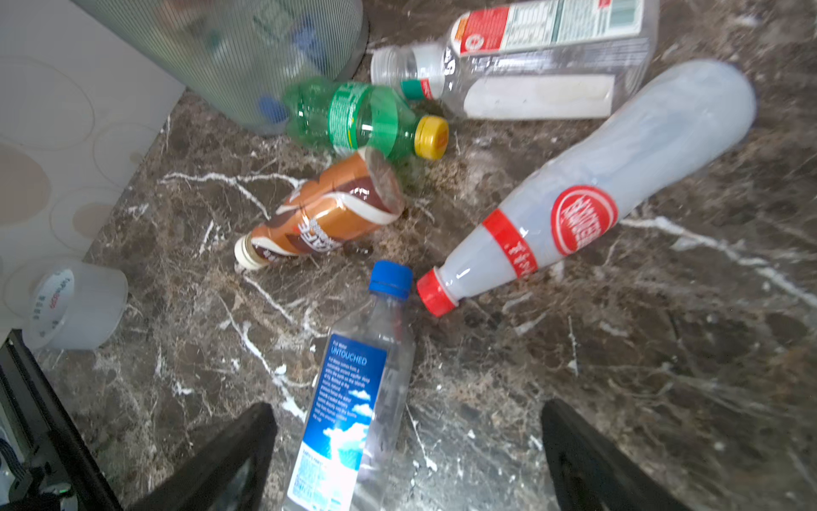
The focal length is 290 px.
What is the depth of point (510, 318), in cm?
20.3
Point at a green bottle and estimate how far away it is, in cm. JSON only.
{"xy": [347, 116], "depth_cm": 23.1}
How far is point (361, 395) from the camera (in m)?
0.167
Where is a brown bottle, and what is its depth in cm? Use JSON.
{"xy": [341, 205], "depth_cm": 20.8}
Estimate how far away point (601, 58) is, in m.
0.178
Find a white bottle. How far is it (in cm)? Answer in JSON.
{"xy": [690, 114], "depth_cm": 15.3}
